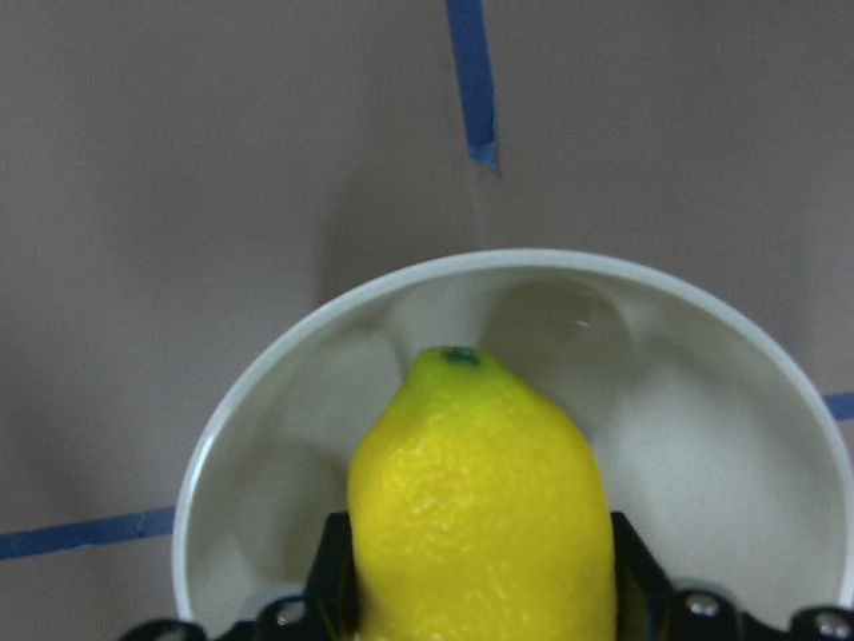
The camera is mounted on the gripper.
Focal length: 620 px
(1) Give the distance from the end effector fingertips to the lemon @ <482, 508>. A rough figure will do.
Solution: Looks like 39 mm.
